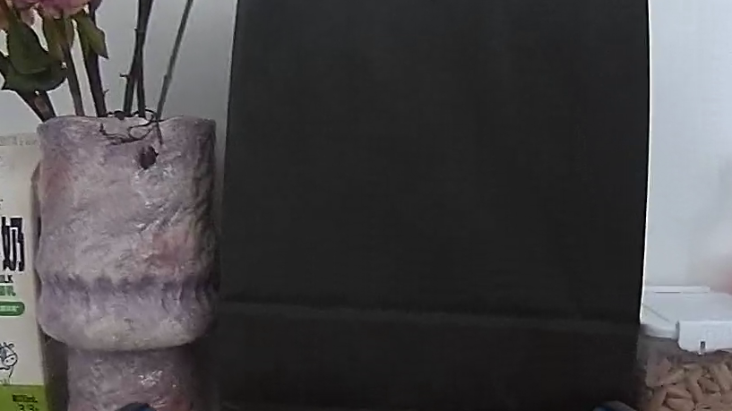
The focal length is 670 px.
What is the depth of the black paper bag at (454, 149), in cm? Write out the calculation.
Real size ≈ 24.8 cm
Endpoints: (228, 138), (647, 159)
Apparent size = √((647 - 228)² + (159 - 138)²) = 420 px
Distance = focal length × real size / apparent size = 670 × 24.8 / 420 = 39.6 cm
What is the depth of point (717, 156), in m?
0.48
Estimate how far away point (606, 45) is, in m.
0.36
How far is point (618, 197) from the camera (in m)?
0.37
